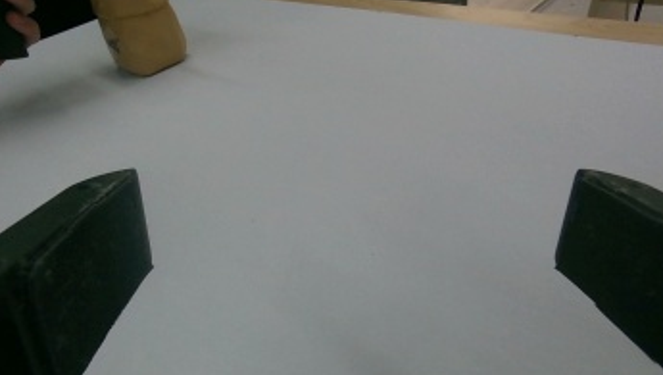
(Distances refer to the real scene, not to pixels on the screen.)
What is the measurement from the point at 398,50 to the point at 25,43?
328 millimetres

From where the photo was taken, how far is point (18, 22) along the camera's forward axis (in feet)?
1.167

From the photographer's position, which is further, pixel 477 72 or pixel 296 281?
pixel 477 72

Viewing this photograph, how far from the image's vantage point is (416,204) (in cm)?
22.4

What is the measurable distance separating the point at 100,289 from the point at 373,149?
212 millimetres

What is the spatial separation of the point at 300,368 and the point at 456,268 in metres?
0.081

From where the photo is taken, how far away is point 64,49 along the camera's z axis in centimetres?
53.0

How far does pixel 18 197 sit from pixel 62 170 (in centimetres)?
3.3

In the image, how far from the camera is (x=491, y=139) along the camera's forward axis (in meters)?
0.259

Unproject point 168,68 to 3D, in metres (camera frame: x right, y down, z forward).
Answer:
(-0.167, -0.122, 0.427)

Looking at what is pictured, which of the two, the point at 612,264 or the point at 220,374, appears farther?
the point at 220,374

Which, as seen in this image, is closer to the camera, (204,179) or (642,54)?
(204,179)

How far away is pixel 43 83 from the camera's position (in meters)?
0.444

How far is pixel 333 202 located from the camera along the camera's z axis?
0.235 m

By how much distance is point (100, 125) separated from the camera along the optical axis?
1.146ft

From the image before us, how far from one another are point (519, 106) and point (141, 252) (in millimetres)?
266

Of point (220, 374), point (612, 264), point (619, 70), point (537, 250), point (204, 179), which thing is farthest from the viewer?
point (619, 70)

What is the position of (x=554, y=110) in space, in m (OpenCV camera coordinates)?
(0.145, -0.050, 0.273)

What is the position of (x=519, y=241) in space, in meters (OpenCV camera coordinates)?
(0.088, 0.025, 0.195)

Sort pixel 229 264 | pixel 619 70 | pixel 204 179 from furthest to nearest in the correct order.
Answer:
pixel 619 70, pixel 204 179, pixel 229 264

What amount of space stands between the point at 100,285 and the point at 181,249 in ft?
0.509

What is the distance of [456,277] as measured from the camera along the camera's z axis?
0.185 meters

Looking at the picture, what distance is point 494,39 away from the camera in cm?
37.2
